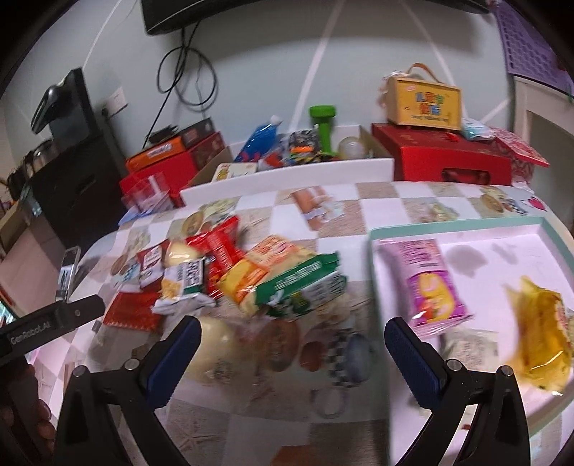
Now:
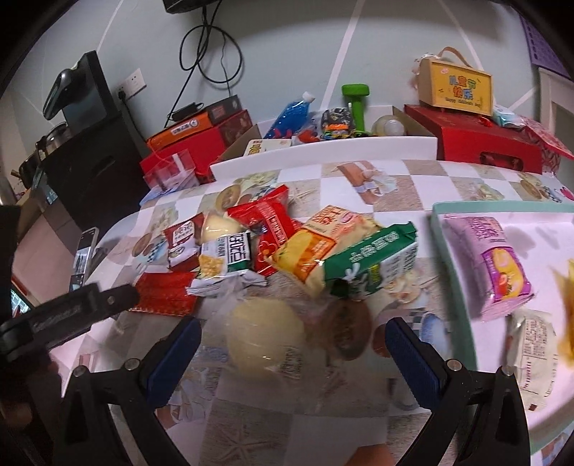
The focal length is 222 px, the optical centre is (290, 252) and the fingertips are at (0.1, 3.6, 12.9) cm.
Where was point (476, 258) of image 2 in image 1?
[403, 282]
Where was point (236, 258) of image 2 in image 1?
[191, 282]
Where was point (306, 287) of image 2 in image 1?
[241, 309]
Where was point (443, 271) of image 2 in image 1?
[373, 295]
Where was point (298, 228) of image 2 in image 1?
[241, 257]
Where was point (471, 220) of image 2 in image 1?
[405, 245]
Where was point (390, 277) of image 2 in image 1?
[317, 301]
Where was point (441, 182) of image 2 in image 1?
[390, 204]
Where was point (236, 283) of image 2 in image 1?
[191, 304]
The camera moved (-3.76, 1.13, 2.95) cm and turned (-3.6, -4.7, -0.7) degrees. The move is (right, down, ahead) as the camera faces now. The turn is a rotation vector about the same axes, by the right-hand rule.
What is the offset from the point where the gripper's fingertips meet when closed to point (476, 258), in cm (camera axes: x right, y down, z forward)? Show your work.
Same point in image 1: (403, 282)
Lens distortion: too large to triangulate
Depth ≈ 12.3 cm
Right of the camera ≈ 14.0 cm
Down from the camera ≈ 0.4 cm
From the fingertips = (right, down, depth) − fingertips = (14.0, 0.4, 12.3) − (0.1, 3.6, 12.9) = (13.9, -3.2, -0.6) cm
Would the fingertips close on that exact spot? no
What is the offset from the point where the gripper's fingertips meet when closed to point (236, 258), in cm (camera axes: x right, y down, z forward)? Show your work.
Same point in image 1: (191, 282)
Lens distortion: too large to triangulate
Depth ≈ 19.1 cm
Right of the camera = (x − centre x) × depth ÷ focal length = (236 − 290) × 19.1 ÷ 222 = -4.6 cm
Down from the camera = (y − centre y) × depth ÷ focal length = (258 − 252) × 19.1 ÷ 222 = 0.5 cm
From the fingertips = (right, down, depth) − fingertips = (-4.6, 0.5, 19.1) − (0.1, 3.6, 12.9) = (-4.7, -3.1, 6.2) cm
Would the fingertips close on that exact spot? no
